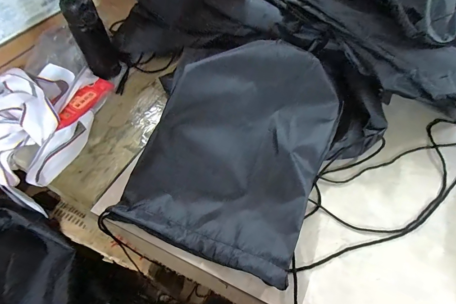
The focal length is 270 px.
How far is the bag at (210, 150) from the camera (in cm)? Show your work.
Opposite edges: (282, 42), (196, 255)
Actual size ≈ 36.4 cm
Size in the image = √((282 − 196)² + (255 − 42)²) = 230 px
Depth = focal length × actual size / size in the image = 270 × 36.4 / 230 = 42.7 cm
